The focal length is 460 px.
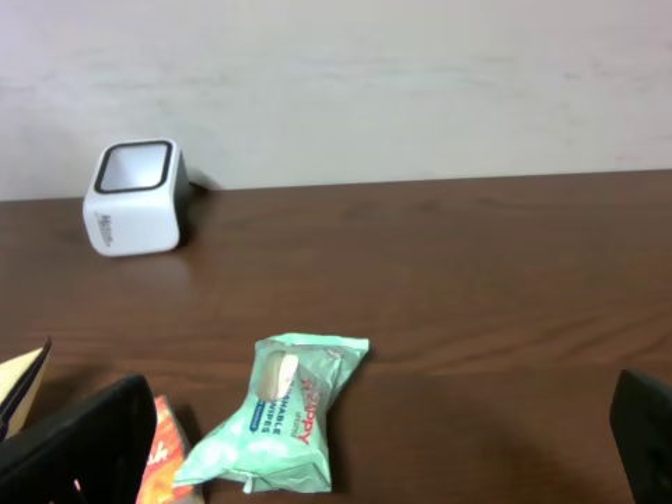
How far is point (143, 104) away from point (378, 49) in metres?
0.288

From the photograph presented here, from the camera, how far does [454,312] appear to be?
0.361m

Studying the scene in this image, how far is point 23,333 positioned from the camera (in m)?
0.399

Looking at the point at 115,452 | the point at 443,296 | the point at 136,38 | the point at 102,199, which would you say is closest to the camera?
the point at 115,452

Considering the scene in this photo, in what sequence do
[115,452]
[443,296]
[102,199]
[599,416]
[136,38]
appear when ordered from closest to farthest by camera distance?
[115,452]
[599,416]
[443,296]
[102,199]
[136,38]

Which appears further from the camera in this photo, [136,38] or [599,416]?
[136,38]

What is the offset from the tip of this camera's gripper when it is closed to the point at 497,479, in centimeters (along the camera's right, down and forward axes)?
(7.9, 8.9, 14.3)

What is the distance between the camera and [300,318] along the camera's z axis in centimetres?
37.8

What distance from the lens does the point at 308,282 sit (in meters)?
0.423

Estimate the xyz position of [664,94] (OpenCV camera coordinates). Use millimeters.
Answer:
(409, -196, 527)

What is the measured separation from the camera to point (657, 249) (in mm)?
408

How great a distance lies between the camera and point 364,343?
0.334 meters

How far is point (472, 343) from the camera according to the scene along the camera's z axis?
0.328 metres

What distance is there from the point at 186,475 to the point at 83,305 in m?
0.248

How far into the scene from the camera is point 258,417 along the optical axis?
0.825ft

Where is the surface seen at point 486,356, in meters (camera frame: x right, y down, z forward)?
(0.107, 0.074, 0.315)

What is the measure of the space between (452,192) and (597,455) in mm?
369

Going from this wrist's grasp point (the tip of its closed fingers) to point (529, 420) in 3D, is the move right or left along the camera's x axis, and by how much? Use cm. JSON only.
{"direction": "right", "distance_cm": 11.0}

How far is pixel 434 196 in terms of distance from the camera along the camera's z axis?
1.807 feet

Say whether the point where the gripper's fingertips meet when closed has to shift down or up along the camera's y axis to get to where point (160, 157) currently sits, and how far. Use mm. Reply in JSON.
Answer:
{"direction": "up", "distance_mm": 136}

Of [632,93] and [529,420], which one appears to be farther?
[632,93]

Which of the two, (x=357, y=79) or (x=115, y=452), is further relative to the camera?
(x=357, y=79)

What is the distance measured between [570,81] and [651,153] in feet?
0.518

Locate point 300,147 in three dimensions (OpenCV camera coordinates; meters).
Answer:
(-0.044, -0.132, 0.581)

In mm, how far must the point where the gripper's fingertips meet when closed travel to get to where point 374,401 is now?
210

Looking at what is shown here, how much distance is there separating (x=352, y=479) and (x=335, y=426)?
0.122ft

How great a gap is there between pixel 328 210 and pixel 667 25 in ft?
1.476
